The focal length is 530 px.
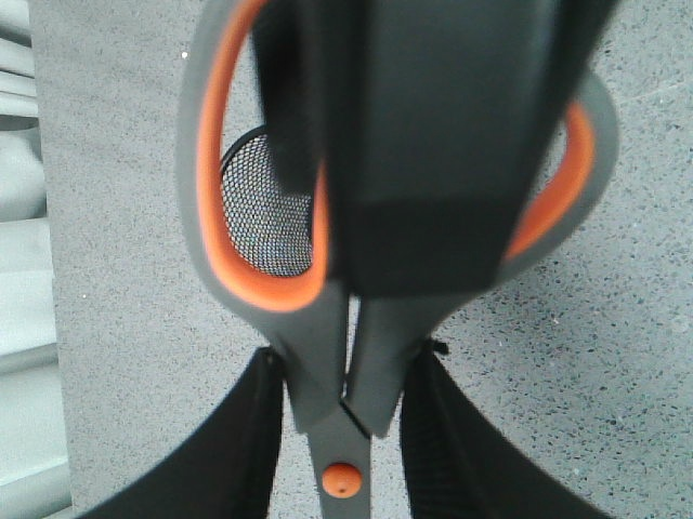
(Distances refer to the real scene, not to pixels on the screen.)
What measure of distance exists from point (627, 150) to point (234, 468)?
0.282m

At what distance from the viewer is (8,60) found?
22.71 inches

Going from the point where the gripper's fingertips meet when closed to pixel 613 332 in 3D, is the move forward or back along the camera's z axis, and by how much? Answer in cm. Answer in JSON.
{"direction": "forward", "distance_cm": 17.0}

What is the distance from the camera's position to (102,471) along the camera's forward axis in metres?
0.484

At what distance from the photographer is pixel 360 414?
11.9 cm

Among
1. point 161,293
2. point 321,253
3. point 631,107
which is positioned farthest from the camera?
point 161,293

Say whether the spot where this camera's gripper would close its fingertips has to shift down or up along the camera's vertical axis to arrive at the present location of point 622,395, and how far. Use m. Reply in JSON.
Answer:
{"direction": "down", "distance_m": 0.050}

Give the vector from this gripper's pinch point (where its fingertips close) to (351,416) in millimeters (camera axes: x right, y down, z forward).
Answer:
(1, 7, 3)

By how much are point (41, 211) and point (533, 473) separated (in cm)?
60.8

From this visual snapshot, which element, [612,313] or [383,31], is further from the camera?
[612,313]

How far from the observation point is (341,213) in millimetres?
76

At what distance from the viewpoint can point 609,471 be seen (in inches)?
11.20

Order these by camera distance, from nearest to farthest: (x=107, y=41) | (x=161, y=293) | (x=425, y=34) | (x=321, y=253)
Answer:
1. (x=425, y=34)
2. (x=321, y=253)
3. (x=161, y=293)
4. (x=107, y=41)

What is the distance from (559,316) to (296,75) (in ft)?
0.777

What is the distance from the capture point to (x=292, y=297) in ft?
0.369

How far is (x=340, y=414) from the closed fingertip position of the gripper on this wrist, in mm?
7

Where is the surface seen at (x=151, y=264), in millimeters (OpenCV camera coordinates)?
(-171, 23, 468)

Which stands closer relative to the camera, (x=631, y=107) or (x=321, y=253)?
(x=321, y=253)

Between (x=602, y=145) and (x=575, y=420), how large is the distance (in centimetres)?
24.4

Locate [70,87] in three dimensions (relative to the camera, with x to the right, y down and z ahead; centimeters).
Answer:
(-27.4, -15.0, 53.5)

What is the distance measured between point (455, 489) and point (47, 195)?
0.578 meters

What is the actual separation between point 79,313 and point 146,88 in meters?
0.221

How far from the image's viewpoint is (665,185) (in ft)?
0.910

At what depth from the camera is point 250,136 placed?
297 millimetres

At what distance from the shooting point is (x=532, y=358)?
1.004ft

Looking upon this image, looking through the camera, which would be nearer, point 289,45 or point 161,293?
point 289,45

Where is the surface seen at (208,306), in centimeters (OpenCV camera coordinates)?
(-11.2, 5.6, 43.3)
